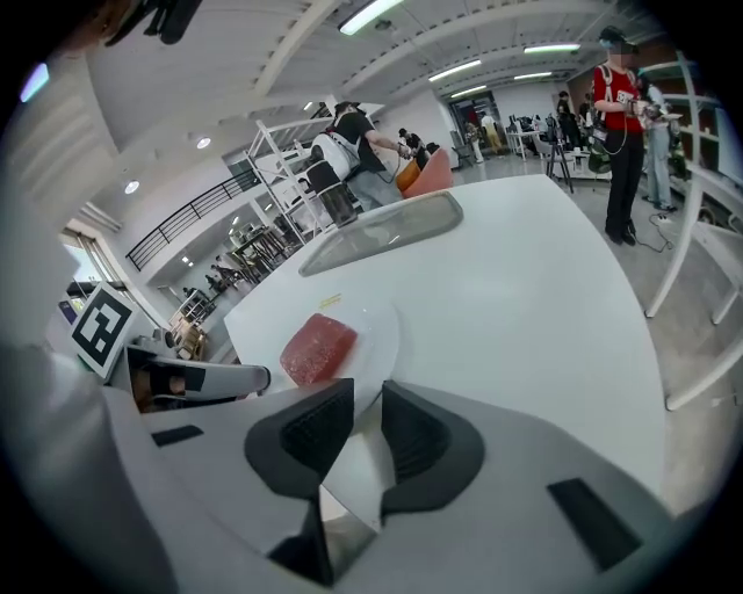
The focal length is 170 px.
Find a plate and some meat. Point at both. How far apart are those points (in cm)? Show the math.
Plate: pixel (377, 331), depth: about 15.7 cm
Meat: pixel (319, 347), depth: about 14.4 cm
Offset in the image plane: about 5.2 cm
Depth offset = 15.7 - 14.4 = 1.3 cm
Total distance = sqrt(offset in the image plane^2 + depth offset^2) = sqrt(5.2^2 + 1.3^2) = 5.4 cm
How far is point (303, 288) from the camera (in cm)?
33.2
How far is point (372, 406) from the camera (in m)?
0.108
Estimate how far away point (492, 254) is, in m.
0.165
